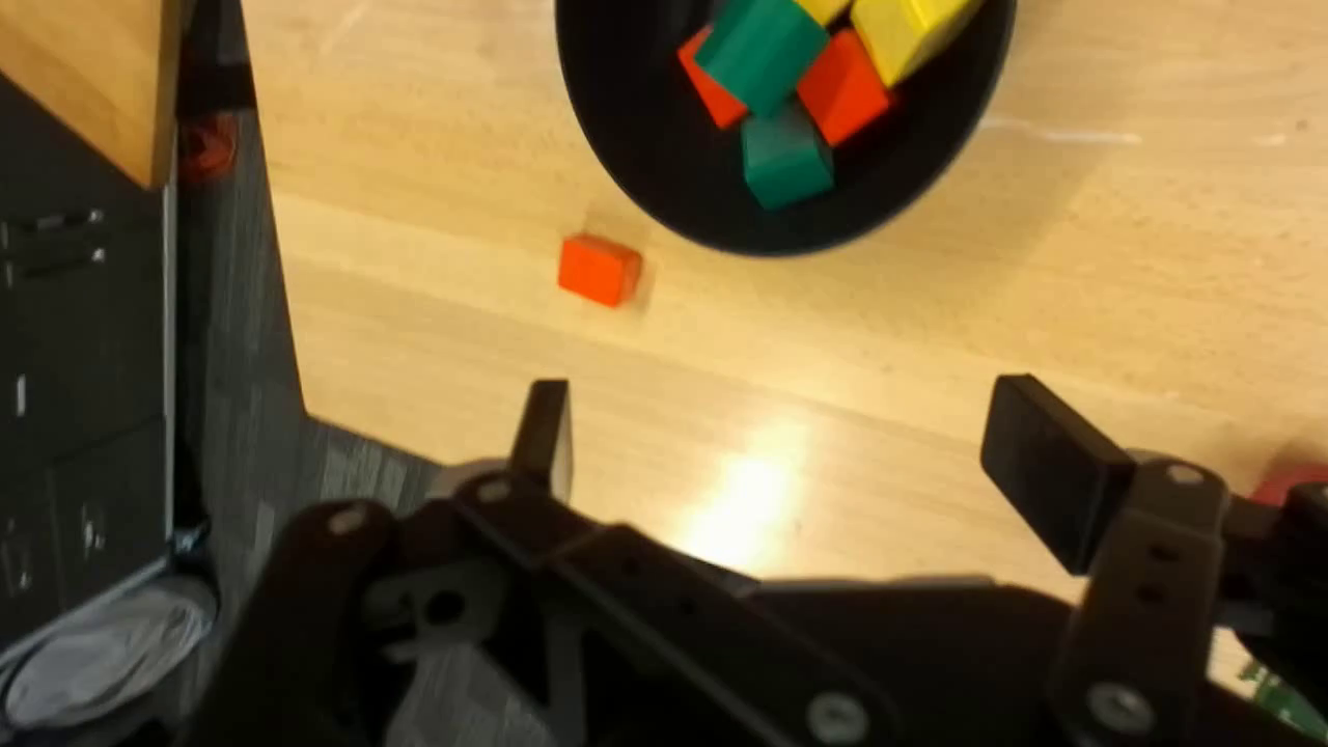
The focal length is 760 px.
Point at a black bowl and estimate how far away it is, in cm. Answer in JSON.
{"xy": [670, 159], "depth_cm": 33.3}
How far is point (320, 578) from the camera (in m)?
0.092
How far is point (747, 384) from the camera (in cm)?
41.3
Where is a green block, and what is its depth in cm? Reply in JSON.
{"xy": [785, 151], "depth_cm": 31.3}
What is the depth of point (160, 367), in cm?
185.9
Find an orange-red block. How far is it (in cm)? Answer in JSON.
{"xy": [602, 266], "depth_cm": 39.9}
